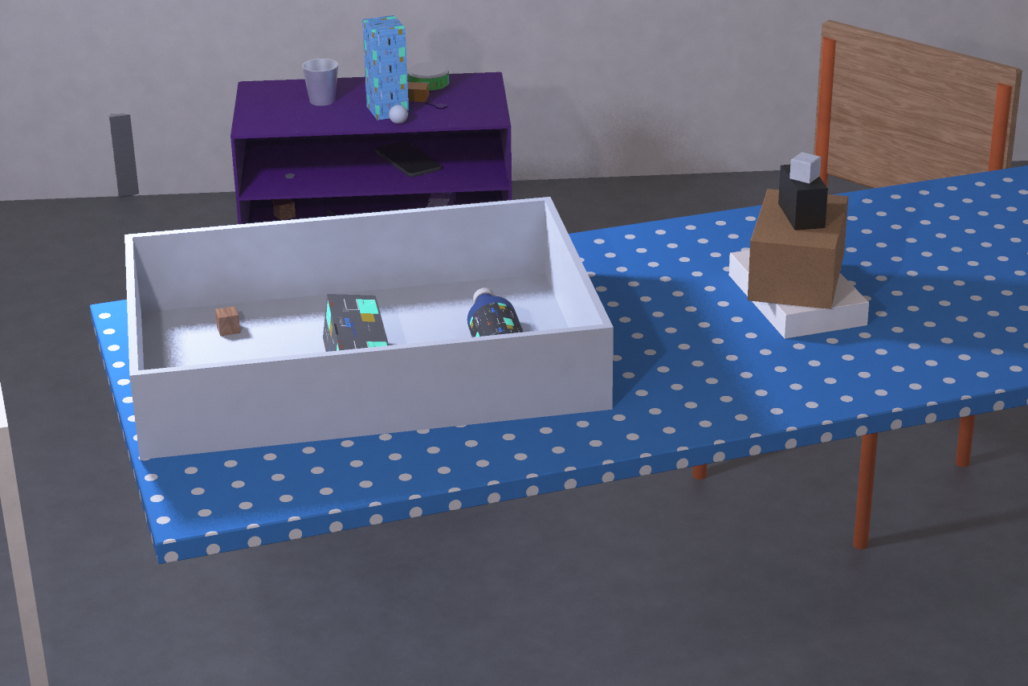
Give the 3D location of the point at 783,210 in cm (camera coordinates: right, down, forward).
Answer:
(37.4, -18.5, 278.2)

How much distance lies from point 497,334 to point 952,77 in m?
1.487

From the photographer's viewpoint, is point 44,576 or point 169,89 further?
point 169,89

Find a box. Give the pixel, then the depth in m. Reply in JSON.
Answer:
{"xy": [802, 201], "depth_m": 2.713}

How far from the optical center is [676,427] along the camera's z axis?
253.4cm

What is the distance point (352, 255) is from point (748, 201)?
2.499 metres

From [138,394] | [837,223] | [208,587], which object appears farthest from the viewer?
[208,587]

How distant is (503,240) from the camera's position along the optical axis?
287.0cm

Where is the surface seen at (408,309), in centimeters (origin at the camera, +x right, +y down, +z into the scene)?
(-14.8, -4.7, 281.6)

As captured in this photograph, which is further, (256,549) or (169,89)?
(169,89)

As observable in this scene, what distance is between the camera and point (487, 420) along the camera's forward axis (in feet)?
8.362

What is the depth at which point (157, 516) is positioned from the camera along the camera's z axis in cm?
237.2

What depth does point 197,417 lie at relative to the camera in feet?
8.102

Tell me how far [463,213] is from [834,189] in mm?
2574

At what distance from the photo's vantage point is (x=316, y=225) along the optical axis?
2805mm

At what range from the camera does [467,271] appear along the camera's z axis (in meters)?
2.882

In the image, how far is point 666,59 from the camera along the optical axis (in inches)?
203.81

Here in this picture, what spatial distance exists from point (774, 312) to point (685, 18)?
2.502 m
